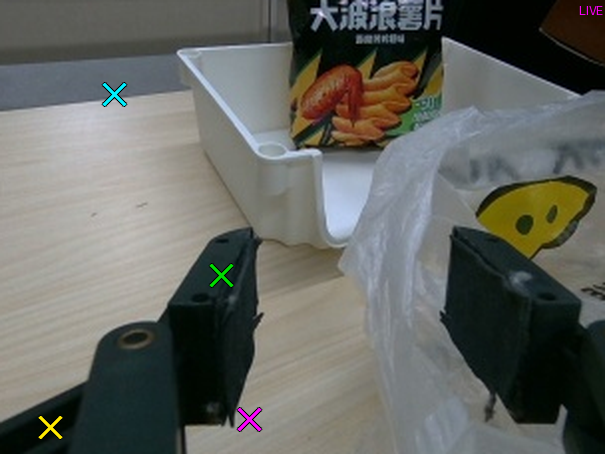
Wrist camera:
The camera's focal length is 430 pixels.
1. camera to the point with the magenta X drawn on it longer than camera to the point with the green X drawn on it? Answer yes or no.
yes
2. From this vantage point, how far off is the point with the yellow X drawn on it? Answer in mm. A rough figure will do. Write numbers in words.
sixty-two millimetres
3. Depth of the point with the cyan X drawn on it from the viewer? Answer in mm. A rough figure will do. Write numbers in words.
two thousand twenty millimetres
